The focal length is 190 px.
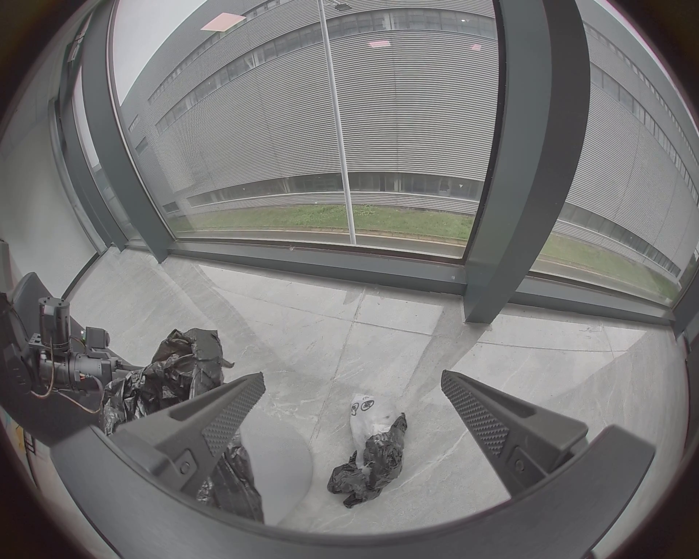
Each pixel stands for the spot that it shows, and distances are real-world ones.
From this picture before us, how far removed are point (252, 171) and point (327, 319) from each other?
0.465 m

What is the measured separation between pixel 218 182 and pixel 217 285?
0.354m

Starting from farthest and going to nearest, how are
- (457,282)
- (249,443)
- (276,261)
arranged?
(276,261) > (457,282) > (249,443)

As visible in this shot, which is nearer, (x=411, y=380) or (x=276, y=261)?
(x=411, y=380)

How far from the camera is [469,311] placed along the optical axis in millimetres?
373

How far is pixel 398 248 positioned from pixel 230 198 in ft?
1.899

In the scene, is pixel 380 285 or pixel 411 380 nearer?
pixel 411 380

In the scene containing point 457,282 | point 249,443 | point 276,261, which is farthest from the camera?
point 276,261

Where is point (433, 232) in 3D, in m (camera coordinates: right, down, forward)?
(0.212, -0.120, 0.437)

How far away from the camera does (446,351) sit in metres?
0.351

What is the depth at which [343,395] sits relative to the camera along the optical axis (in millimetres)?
323

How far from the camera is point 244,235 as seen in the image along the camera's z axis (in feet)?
2.184

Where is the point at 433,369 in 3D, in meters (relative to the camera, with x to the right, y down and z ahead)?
(0.167, 0.175, 0.331)

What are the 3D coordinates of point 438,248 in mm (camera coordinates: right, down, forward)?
(235, -85, 460)

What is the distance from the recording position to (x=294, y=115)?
328 millimetres

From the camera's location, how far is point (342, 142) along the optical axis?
35.4 centimetres

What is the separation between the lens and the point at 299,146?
0.381 metres

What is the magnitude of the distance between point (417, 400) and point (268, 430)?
0.286 meters

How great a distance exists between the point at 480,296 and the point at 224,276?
30.43 inches

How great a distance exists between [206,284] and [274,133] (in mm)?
559

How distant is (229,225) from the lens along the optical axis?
0.656 metres

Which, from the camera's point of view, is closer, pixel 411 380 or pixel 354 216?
pixel 411 380

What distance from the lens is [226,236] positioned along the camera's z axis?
705 mm
